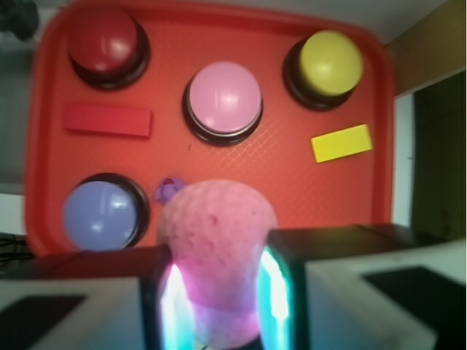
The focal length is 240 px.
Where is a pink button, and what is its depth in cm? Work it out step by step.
Position in the image: (224, 98)
Opposite edges: (214, 62), (235, 131)
Size in the image = √((235 - 214)² + (131 - 62)²) = 72 px
True size ≈ 7.0 cm
Depth = focal length · true size / size in the image = 240 · 7.0 / 72 = 23.3 cm
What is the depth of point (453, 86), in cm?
26.3
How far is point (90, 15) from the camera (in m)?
0.220
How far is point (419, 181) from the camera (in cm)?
28.8
